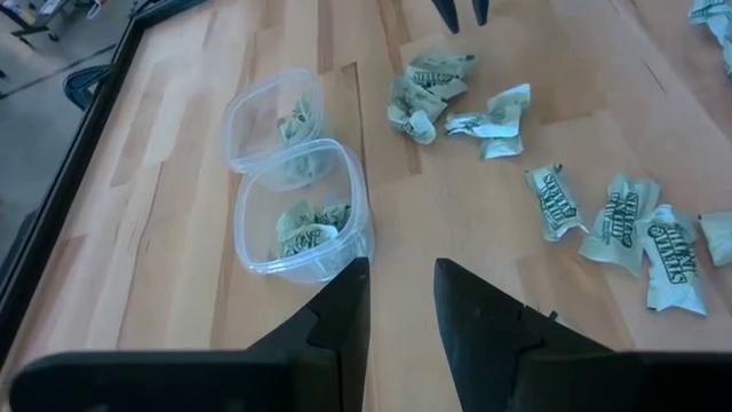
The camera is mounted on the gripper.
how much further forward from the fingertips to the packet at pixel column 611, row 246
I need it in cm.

8.5

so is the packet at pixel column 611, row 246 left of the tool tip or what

no

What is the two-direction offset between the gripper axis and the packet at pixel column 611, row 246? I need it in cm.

right 12.1, then down 3.2

